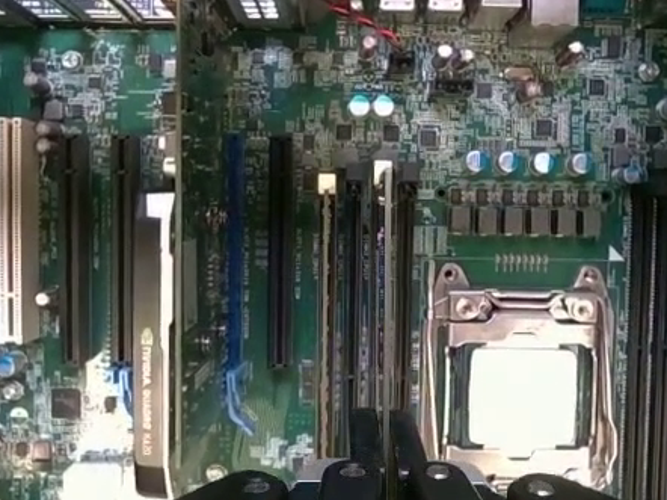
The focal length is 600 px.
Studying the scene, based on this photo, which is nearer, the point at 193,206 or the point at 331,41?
the point at 193,206

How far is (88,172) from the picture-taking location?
235 mm

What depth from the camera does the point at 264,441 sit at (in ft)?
0.79

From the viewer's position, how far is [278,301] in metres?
0.23

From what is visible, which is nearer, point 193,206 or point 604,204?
point 193,206

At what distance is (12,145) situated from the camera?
0.22 meters

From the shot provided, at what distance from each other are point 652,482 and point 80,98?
277mm

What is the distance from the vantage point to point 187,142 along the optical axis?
0.17 metres

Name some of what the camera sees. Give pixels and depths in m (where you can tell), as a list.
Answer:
- CPU socket [519,384]: 0.233 m
- ram [384,284]
- motherboard [307,86]: 0.235 m
- graphics card [153,330]: 0.169 m

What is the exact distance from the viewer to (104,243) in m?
0.24

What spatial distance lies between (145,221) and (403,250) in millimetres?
104

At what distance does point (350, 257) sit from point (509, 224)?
0.06 meters

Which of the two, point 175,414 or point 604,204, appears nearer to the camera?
point 175,414

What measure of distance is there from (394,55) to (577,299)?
0.12 metres

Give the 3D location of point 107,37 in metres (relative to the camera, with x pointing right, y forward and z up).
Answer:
(-0.090, 0.235, 0.085)

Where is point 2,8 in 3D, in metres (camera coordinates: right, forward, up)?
(-0.121, 0.216, 0.089)

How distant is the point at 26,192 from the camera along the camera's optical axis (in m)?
0.23

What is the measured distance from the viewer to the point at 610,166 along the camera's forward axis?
0.23 m
